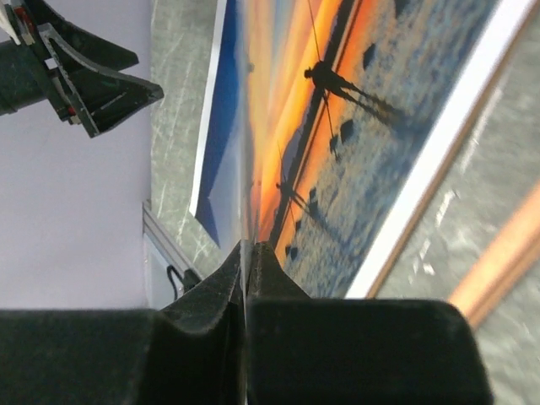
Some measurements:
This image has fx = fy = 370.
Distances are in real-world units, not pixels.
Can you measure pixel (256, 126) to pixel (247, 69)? About 59 mm.
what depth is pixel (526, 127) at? Pixel (526, 127) sits about 204 mm away.
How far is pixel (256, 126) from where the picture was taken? Maybe 396 mm.
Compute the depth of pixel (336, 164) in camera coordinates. I'd estimate 316 mm.
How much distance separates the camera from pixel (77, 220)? Roughly 661 mm.
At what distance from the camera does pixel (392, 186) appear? Maybe 277 mm.
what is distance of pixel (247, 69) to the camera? I'd estimate 386 mm.
